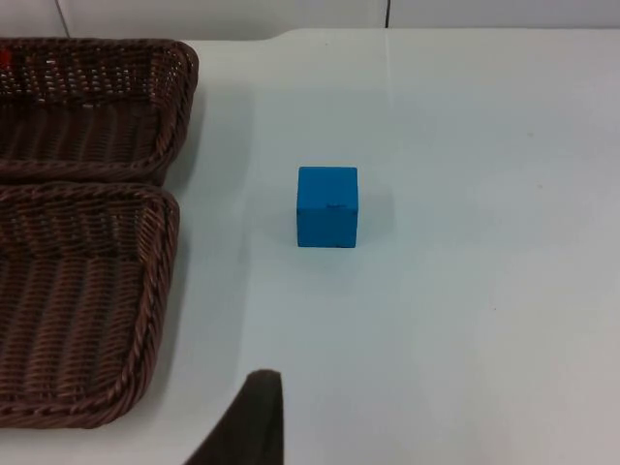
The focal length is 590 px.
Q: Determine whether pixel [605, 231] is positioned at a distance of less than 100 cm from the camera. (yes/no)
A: Yes.
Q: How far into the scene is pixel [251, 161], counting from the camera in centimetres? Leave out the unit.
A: 57.0
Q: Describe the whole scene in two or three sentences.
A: A blue block sits by itself on a white surface. Two dark brown baskets are on the left, one behind the other and both partly cut off by the photo's edge. A black shape, probably part of the gripper, pokes in from the bottom.
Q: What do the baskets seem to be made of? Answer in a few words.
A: Woven wicker or wicker-like plastic
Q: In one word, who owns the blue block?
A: Unknown
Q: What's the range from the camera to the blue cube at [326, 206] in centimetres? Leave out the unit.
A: 46.3
